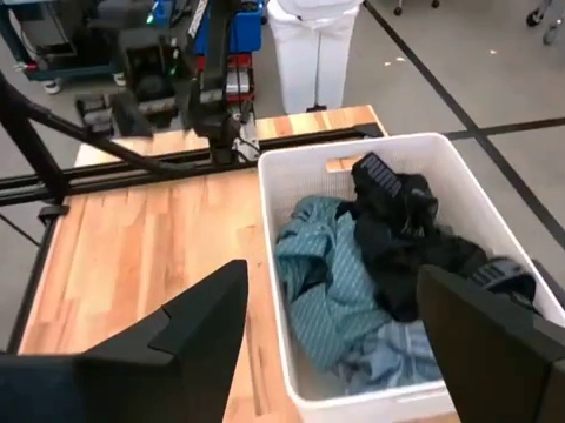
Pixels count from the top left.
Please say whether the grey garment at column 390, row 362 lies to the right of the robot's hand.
Yes.

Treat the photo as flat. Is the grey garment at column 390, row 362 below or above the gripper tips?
In the photo, the grey garment at column 390, row 362 is below the gripper tips.

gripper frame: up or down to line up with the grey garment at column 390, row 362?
Move the gripper down.

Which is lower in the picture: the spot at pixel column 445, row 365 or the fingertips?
The spot at pixel column 445, row 365 is lower in the picture.

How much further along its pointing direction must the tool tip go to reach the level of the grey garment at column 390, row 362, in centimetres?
Looks like 24.5 centimetres.

